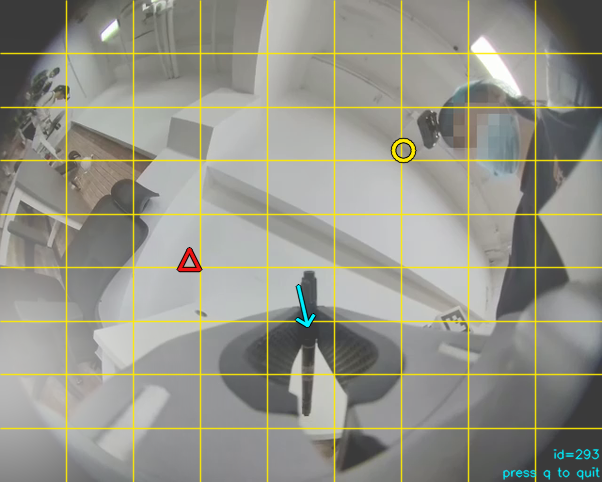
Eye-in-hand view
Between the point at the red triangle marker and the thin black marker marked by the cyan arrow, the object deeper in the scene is the point at the red triangle marker.
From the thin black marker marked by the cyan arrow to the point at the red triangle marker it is 90.7 cm.
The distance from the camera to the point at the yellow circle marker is 143.2 cm.
